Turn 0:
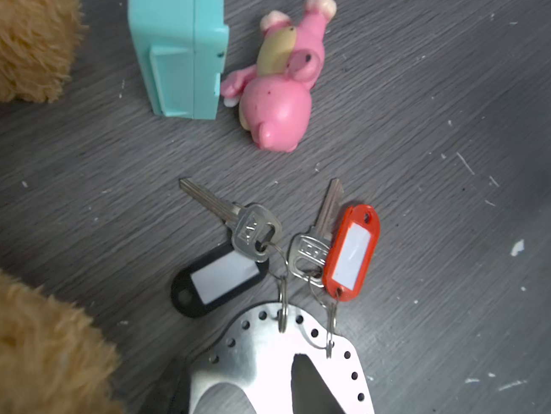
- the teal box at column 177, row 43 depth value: 3.3 inches
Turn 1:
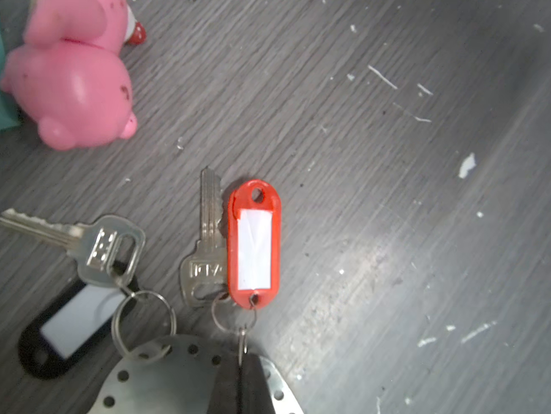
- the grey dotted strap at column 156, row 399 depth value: 3.9 inches
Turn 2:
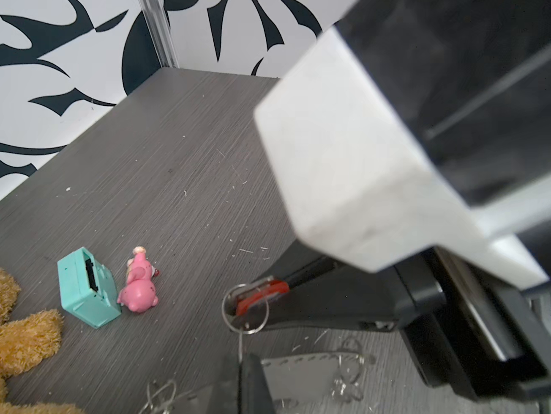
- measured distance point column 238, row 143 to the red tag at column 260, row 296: 14.9 inches
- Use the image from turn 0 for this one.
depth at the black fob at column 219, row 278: 5.1 inches
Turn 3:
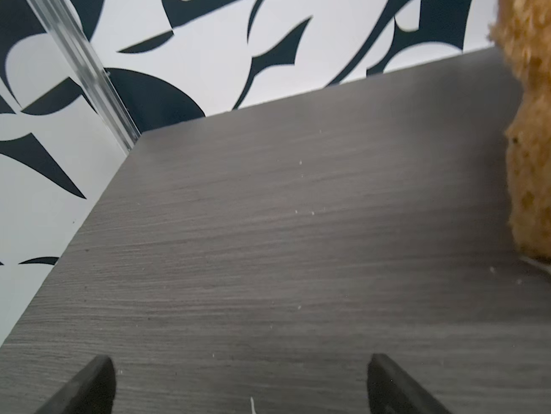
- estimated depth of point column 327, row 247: 8.9 inches
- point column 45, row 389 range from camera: 7.4 inches
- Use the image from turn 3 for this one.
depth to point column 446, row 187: 9.4 inches
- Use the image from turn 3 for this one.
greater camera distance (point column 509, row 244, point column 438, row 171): point column 438, row 171
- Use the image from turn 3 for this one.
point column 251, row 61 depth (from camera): 17.2 inches
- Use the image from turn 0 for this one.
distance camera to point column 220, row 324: 5.1 inches
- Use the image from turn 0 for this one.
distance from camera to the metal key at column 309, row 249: 5.8 inches
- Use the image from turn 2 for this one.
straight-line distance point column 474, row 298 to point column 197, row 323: 9.8 inches
